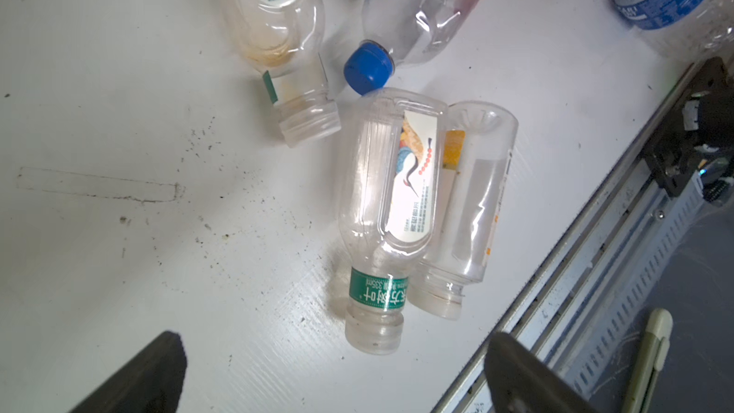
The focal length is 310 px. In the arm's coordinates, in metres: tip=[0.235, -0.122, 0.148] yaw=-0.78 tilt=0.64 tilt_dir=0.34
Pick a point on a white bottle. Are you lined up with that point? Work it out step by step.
White bottle: pixel (394, 140)
Where the gripper would land if lowered vertically: (277, 266)
Error right in the image ≈ 0.062 m
Error up in the image ≈ 0.078 m
Image right, in the arm's axes = (cos(yaw), sin(yaw)) = (cos(-0.78), sin(-0.78)) = (0.711, -0.703)
Image up, in the arm's axes = (-sin(yaw), cos(yaw)) = (0.703, 0.711)
Move = error right × image right + error up × image up = 0.062 × (0.711, -0.703) + 0.078 × (0.703, 0.711) = (0.099, 0.012) m
Target = tip + move = (0.235, -0.122) + (0.099, 0.012) = (0.334, -0.110) m
Distance to move = √(0.099² + 0.012²) = 0.100 m
Lined up (within 0.02 m)? 0.100 ≥ 0.02, so no
